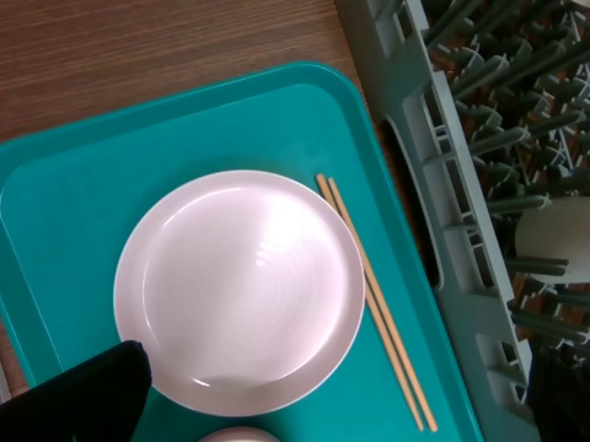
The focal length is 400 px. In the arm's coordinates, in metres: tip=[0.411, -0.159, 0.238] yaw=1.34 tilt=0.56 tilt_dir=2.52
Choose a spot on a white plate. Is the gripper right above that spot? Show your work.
White plate: at (241, 289)
Going straight down, the gripper lands at: (270, 280)
Error right in the image ≈ -0.023 m
Error up in the image ≈ -0.006 m
Image right, in the arm's axes = (cos(yaw), sin(yaw)) = (cos(1.34), sin(1.34)) = (0.229, 0.973)
Image up, in the arm's axes = (-sin(yaw), cos(yaw)) = (-0.973, 0.229)
Move = error right · image right + error up · image up = -0.023 · (0.229, 0.973) + (-0.006) · (-0.973, 0.229) = (0.001, -0.024) m
Target = tip + move = (0.411, -0.159) + (0.001, -0.024) = (0.412, -0.183) m
Length of the move = √(0.001² + (-0.024)²) = 0.024 m
Lined up (within 0.02 m)? 0.024 ≥ 0.02, so no
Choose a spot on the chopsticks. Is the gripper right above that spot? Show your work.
Chopsticks: at (369, 295)
Going straight down, the gripper lands at: (270, 280)
Error right in the image ≈ 0.083 m
Error up in the image ≈ -0.013 m
Image right, in the arm's axes = (cos(yaw), sin(yaw)) = (cos(1.34), sin(1.34)) = (0.229, 0.973)
Image up, in the arm's axes = (-sin(yaw), cos(yaw)) = (-0.973, 0.229)
Move = error right · image right + error up · image up = 0.083 · (0.229, 0.973) + (-0.013) · (-0.973, 0.229) = (0.032, 0.078) m
Target = tip + move = (0.411, -0.159) + (0.032, 0.078) = (0.443, -0.081) m
Length of the move = √(0.032² + 0.078²) = 0.084 m
Lined up (within 0.02 m)? 0.084 ≥ 0.02, so no
